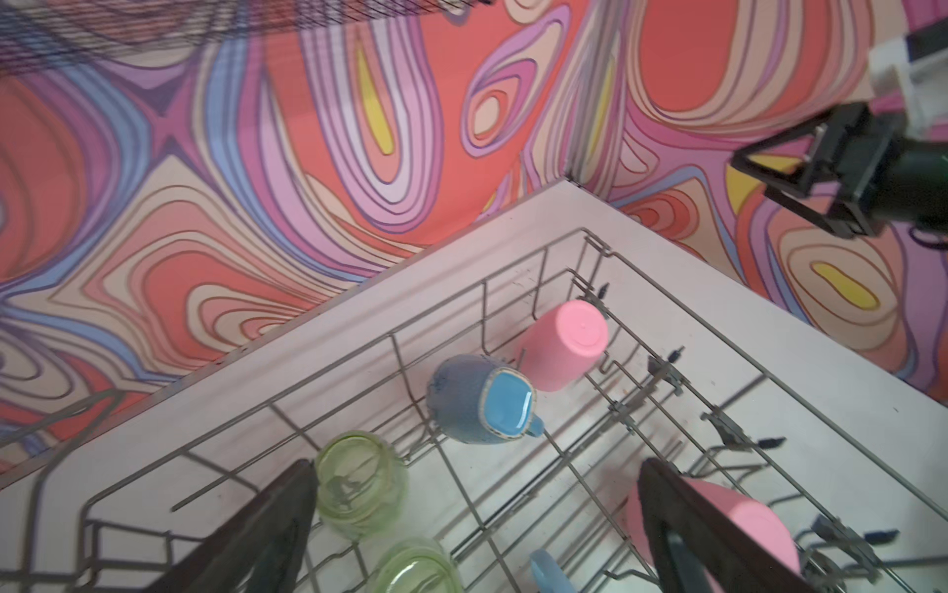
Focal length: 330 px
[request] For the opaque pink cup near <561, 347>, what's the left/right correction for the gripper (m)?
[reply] 0.09 m to the right or so.
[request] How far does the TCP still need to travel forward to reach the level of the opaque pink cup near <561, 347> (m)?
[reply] The opaque pink cup near <561, 347>: 0.21 m.
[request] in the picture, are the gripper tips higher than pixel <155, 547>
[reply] Yes.
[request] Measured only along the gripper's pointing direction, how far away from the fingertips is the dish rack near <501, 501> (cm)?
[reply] 17 cm in the pointing direction.
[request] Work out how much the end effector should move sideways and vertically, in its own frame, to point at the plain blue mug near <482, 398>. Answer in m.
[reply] To line the gripper up with the plain blue mug near <482, 398> in its own frame, it should move 0.01 m to the right and 0.10 m down.
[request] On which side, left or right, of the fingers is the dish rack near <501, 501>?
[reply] Pretty sure it's right.
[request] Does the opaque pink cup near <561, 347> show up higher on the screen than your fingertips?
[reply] Yes.
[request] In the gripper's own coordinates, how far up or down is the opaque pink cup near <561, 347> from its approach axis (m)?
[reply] The up/down offset of the opaque pink cup near <561, 347> from the tool axis, in the gripper's own frame, is 0.11 m down.
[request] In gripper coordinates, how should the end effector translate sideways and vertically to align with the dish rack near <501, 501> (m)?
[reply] The in-plane displacement from the gripper axis to the dish rack near <501, 501> amounts to 0.03 m to the right and 0.27 m down.
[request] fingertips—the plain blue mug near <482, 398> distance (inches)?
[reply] The plain blue mug near <482, 398> is 7 in away.
